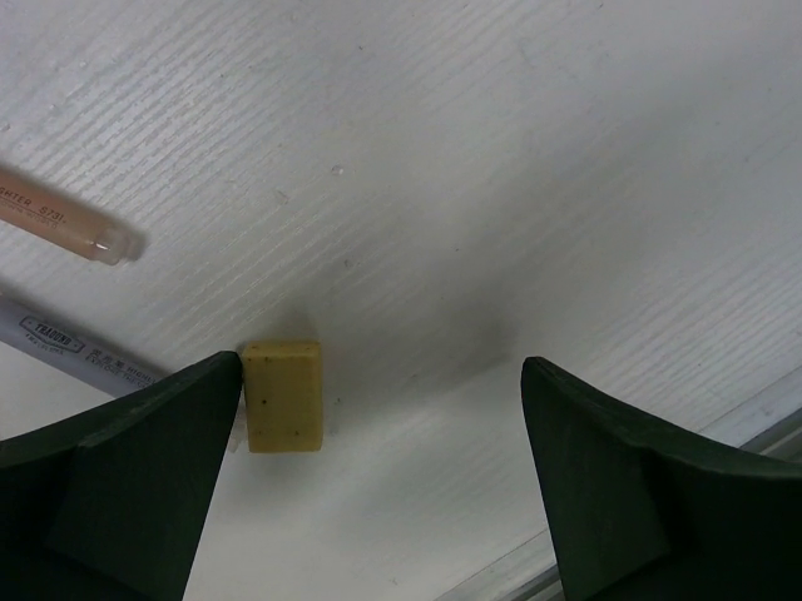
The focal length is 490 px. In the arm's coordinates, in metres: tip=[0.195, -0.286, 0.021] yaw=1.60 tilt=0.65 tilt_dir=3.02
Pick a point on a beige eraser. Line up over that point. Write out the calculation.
Beige eraser: pixel (282, 369)
Spot straight below the gripper: (376, 359)
Error right in the picture: about -0.027 m
Error up in the picture: about 0.002 m
Picture right, in the arm's axes = (cos(yaw), sin(yaw)) = (cos(1.60), sin(1.60)) = (-0.029, 1.000)
Picture up, in the arm's axes = (-sin(yaw), cos(yaw)) = (-1.000, -0.029)
Move = error right * picture right + error up * picture up = -0.027 * (-0.029, 1.000) + 0.002 * (-1.000, -0.029) = (-0.001, -0.027) m
Target = tip + move = (0.195, -0.286) + (-0.001, -0.027) = (0.194, -0.313) m
Length of the move = sqrt((-0.001)^2 + (-0.027)^2) = 0.027 m
Lined up before moving (within 0.02 m)? 0.027 >= 0.02, so no
